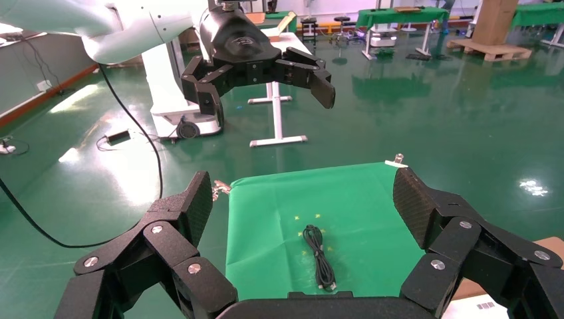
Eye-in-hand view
pixel (391, 238) distance to camera ... 28.5 inches
camera-to-pixel (252, 210) distance ... 33.3 inches
pixel (397, 283) distance from viewpoint ... 24.7 inches
